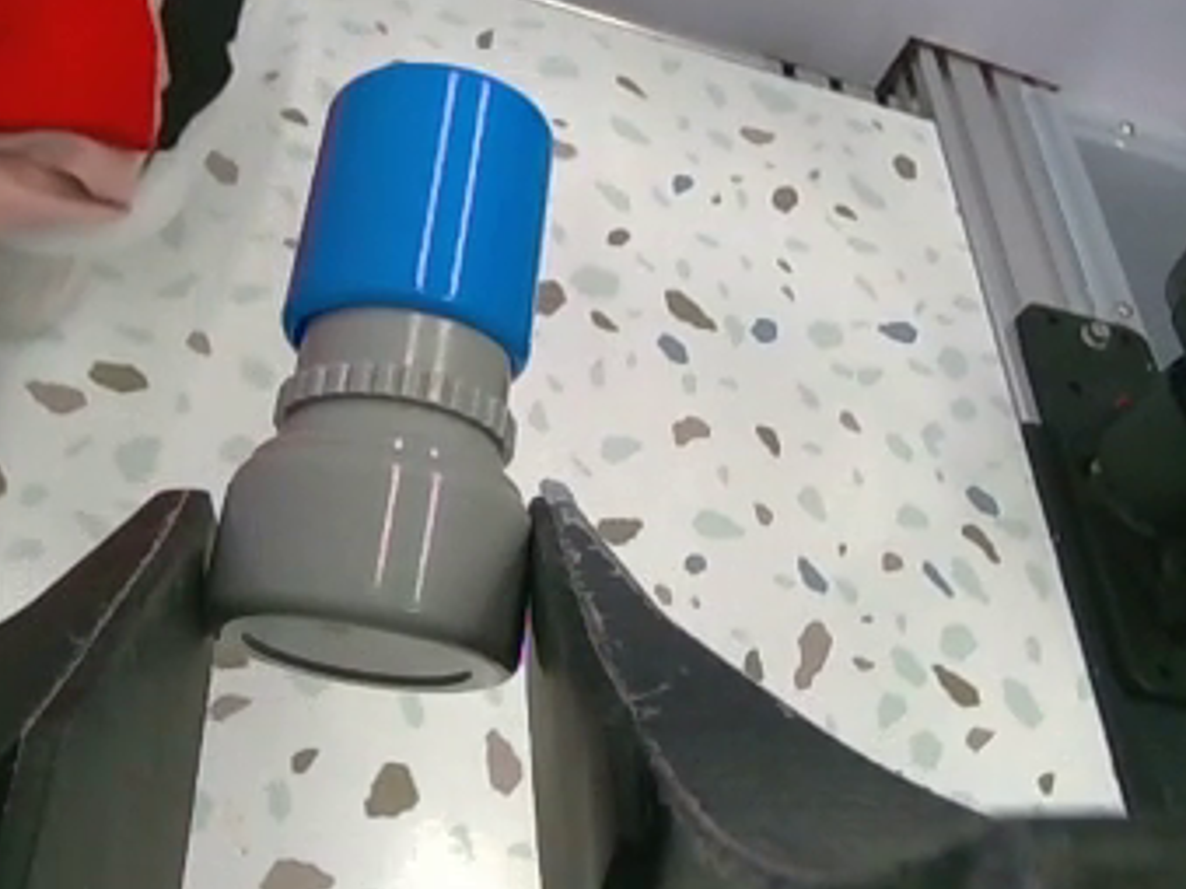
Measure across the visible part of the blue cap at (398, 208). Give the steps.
Actual size ≈ 2.7 cm
Edges: (309, 197), (545, 227)
Apparent size = √((545 − 309)² + (227 − 197)²) = 238 px
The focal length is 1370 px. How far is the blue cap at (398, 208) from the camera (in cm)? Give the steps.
Distance = focal length × actual size ÷ apparent size = 1370 × 2.7 ÷ 238 = 15.5 cm
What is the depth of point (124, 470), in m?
0.46
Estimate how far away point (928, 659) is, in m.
0.51
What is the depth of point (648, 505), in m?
0.52
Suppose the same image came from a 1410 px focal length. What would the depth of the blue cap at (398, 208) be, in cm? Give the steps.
Distance = focal length × actual size ÷ apparent size = 1410 × 2.7 ÷ 238 = 16.0 cm
